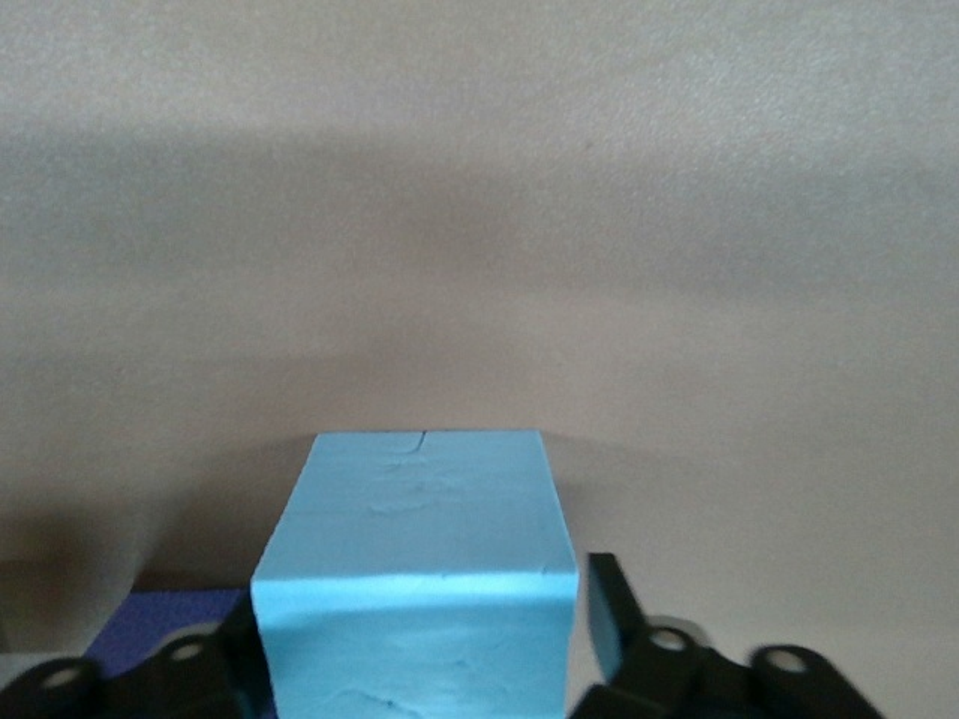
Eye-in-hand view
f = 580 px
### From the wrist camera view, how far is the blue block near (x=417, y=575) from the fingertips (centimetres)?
6.0 centimetres

